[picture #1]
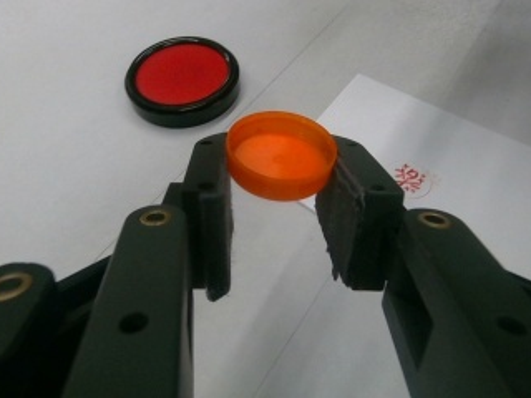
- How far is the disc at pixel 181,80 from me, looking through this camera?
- 211 millimeters
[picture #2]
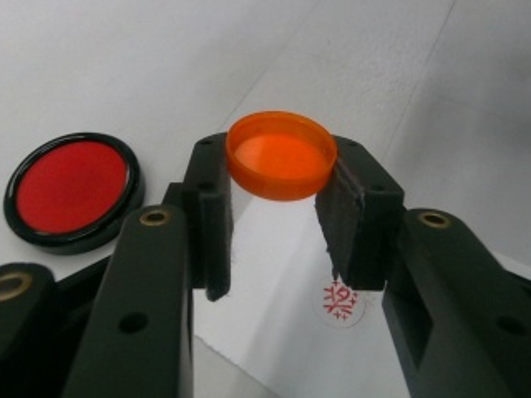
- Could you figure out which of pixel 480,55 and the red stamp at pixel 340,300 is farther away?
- pixel 480,55
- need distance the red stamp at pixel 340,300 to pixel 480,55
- 202 millimeters
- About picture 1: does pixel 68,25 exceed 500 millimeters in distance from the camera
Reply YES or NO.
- NO
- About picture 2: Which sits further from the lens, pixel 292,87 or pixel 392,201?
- pixel 292,87
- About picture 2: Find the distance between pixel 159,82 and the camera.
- 235 millimeters
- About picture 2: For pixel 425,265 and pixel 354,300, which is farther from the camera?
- pixel 354,300
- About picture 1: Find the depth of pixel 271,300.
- 155 millimeters
